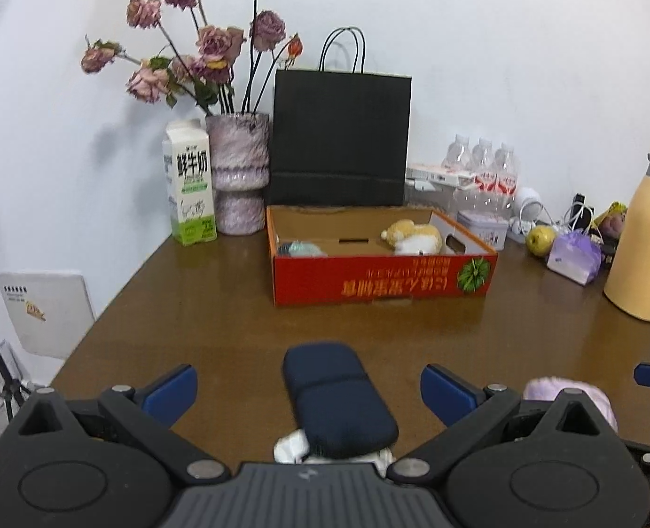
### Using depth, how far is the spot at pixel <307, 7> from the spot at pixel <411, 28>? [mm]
226

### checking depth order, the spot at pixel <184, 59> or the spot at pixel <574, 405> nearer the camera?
spot at pixel <574, 405>

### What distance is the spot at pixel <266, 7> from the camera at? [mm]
594

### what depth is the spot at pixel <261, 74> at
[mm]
657

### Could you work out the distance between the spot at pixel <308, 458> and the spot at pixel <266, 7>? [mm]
788

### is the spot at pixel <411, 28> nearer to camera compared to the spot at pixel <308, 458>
no

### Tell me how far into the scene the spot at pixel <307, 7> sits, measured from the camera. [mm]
599

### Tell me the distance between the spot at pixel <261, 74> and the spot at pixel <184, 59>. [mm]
175

